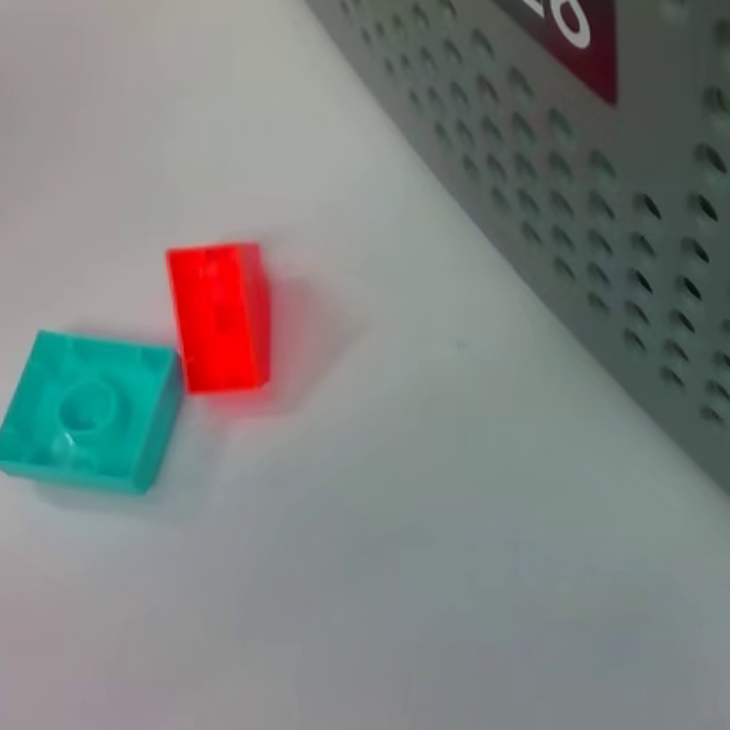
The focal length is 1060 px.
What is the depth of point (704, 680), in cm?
20.4
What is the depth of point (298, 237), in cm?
25.4
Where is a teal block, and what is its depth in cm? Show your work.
Position in the image: (86, 414)
Endpoints: (11, 399), (173, 424)
Size in pixels = √((173 − 11)² + (424 − 399)²) = 164 px
Real size ≈ 3.3 cm
Depth = focal length × real size ÷ size in pixels = 1060 × 3.3 ÷ 164 = 21.3 cm
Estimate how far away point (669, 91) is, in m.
0.129
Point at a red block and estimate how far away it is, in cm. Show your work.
Position in the image: (221, 314)
Endpoints: (215, 245), (233, 393)
Size in pixels = √((233 − 215)² + (393 − 245)²) = 149 px
Real size ≈ 3.1 cm
Depth = focal length × real size ÷ size in pixels = 1060 × 3.1 ÷ 149 = 22.1 cm
